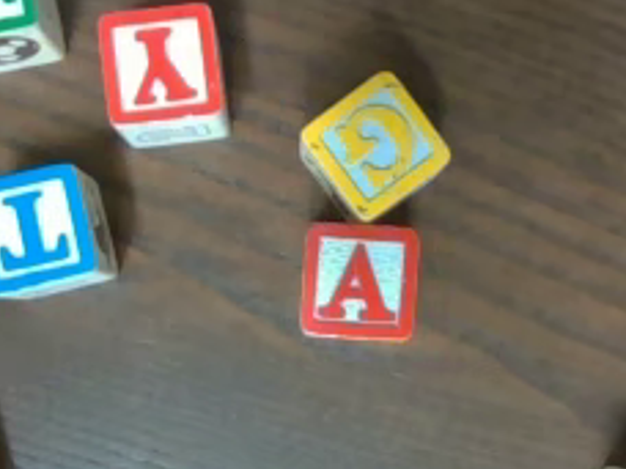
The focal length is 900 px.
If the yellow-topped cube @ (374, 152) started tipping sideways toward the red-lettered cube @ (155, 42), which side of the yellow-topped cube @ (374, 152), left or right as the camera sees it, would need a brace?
left
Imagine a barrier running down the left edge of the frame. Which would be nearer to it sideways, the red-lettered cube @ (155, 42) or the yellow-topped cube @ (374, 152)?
the red-lettered cube
